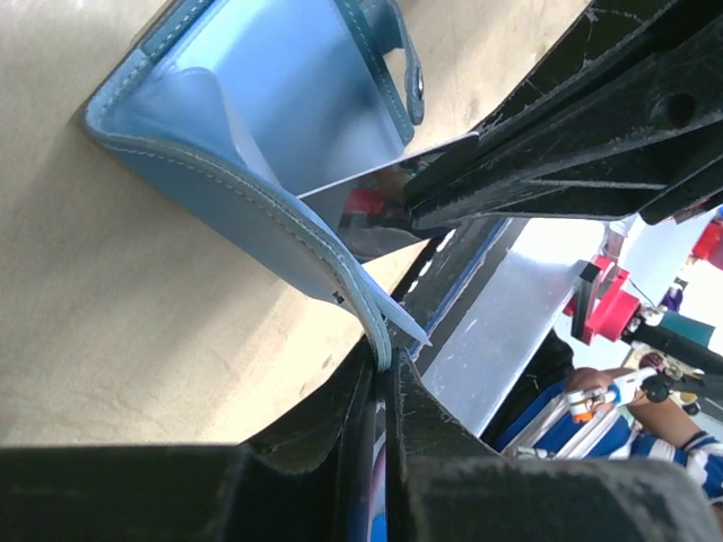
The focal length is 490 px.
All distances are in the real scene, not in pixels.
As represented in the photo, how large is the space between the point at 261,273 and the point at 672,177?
0.147m

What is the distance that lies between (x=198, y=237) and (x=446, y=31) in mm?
135

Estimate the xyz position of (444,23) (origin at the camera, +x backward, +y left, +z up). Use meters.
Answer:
(-0.201, -0.035, 0.104)

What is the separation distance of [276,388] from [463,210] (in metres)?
0.143

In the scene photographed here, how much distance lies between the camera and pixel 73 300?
0.140 meters

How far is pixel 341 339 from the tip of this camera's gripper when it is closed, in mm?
126

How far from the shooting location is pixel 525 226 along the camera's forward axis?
1.339 feet

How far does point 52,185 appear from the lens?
0.398ft

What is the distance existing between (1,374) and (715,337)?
9.921 feet

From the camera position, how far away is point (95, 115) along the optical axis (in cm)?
11.7

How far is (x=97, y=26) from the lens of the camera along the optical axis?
112mm

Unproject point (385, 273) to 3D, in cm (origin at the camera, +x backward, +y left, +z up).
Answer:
(-27.3, -1.4, -0.2)

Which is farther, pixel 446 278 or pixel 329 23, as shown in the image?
pixel 446 278

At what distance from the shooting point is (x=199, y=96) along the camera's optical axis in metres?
0.119

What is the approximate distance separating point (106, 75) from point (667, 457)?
3.968 feet

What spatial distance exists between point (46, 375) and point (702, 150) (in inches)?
7.66

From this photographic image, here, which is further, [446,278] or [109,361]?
[446,278]

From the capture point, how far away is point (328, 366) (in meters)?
0.277

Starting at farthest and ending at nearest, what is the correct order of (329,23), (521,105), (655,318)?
(655,318) > (329,23) > (521,105)

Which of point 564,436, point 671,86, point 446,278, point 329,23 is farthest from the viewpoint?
point 564,436

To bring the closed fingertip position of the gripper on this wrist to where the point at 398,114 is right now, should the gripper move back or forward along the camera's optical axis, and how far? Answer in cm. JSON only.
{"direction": "forward", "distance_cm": 4.5}

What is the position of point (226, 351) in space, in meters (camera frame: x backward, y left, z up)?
(-0.201, 0.054, -0.033)

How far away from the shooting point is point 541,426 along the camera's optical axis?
103.2 centimetres

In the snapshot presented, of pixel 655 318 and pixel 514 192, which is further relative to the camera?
pixel 655 318

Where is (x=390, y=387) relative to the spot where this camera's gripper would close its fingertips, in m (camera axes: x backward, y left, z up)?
(0.044, 0.000, 0.000)

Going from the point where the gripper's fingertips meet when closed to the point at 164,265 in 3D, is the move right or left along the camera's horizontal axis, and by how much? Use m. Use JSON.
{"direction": "left", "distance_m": 0.067}

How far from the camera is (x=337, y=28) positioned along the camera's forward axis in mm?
156
